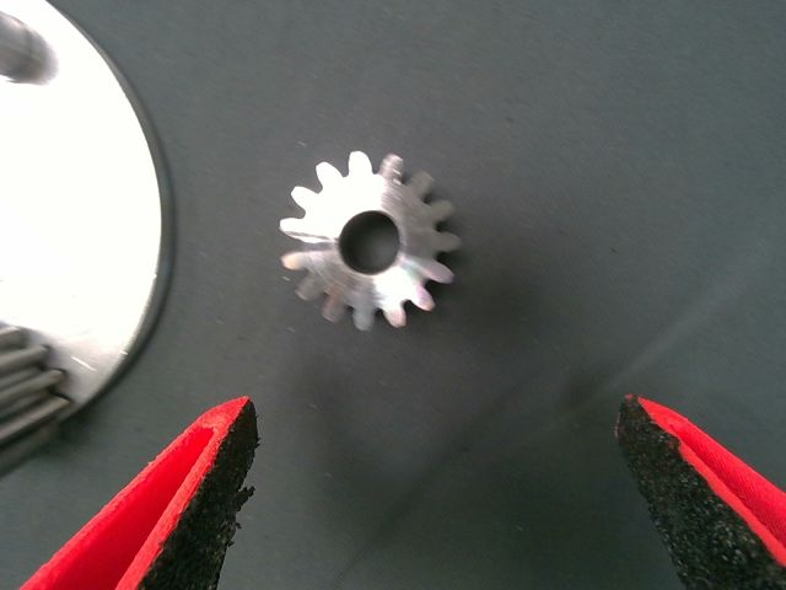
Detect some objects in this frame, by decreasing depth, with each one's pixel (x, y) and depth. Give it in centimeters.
- round metal plate: [82, 261]; 12.8 cm
- silver metal gear: [340, 199]; 10.9 cm

